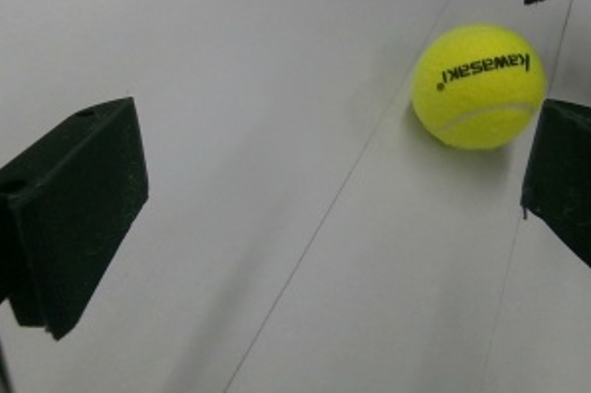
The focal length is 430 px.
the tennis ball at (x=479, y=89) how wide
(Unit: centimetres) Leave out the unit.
6.3
